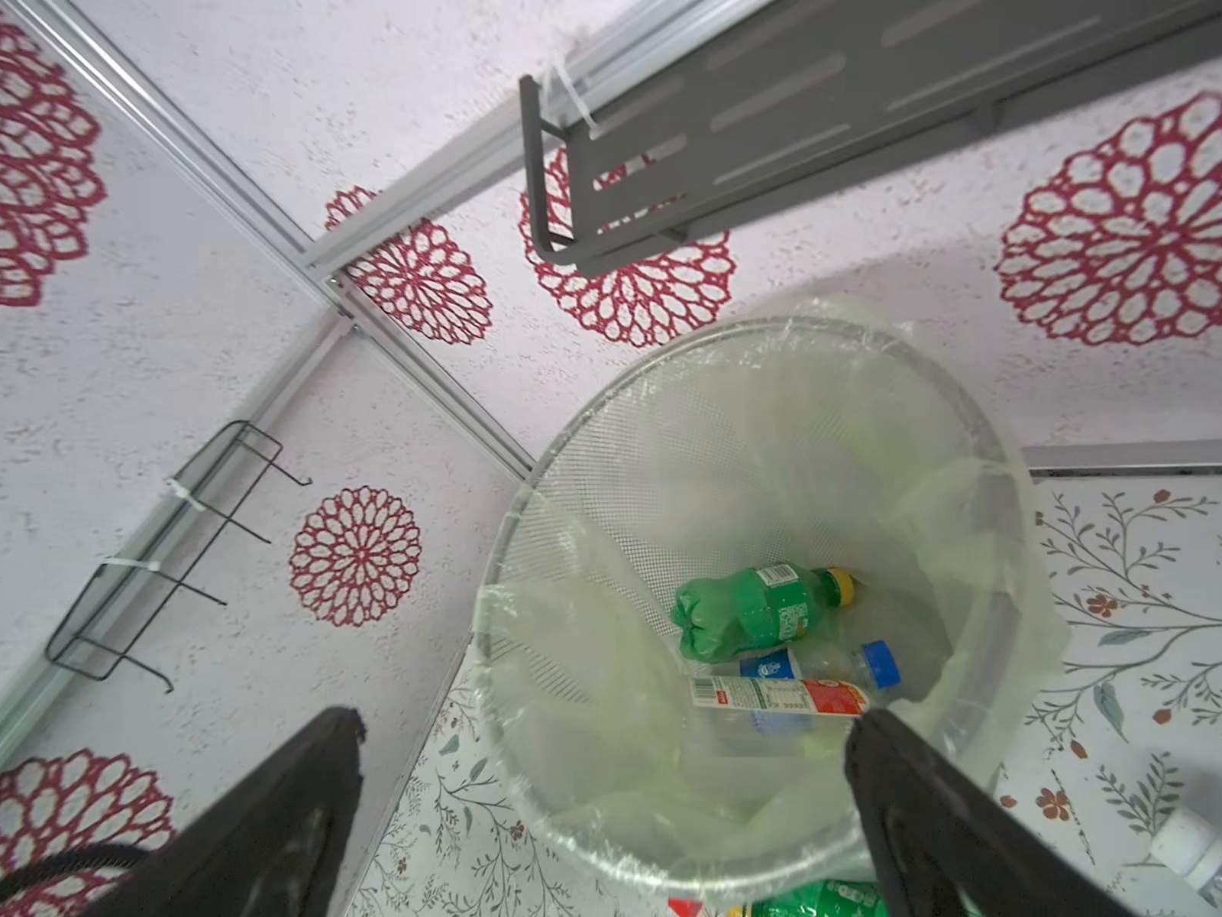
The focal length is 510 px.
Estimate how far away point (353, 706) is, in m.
0.666
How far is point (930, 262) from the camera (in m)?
0.386
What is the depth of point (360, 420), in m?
0.688
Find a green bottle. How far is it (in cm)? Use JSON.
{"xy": [744, 613], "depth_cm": 43.0}
